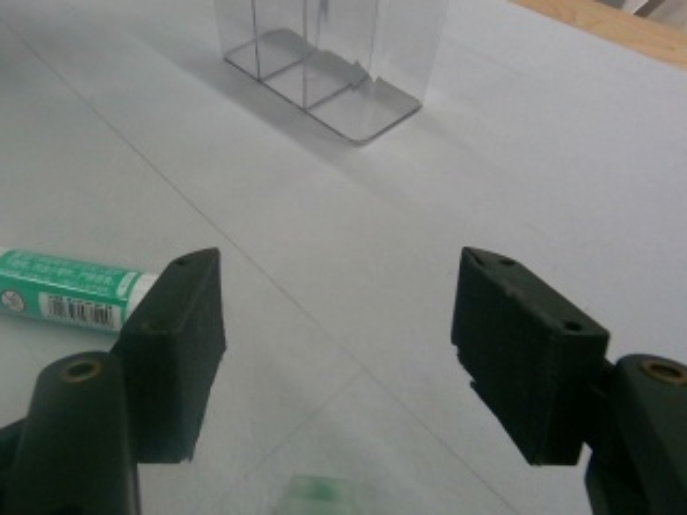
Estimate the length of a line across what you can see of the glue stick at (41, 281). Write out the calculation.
True size ≈ 2.2 cm
Edges: (35, 315), (46, 256)
Apparent size = √((46 - 35)² + (315 - 256)²) = 60 px
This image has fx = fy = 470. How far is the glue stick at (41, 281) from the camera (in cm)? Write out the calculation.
Depth = focal length · true size / apparent size = 470 · 2.2 / 60 = 17.2 cm
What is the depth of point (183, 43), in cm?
31.9
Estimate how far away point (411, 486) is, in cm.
15.1
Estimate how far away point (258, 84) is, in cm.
28.8
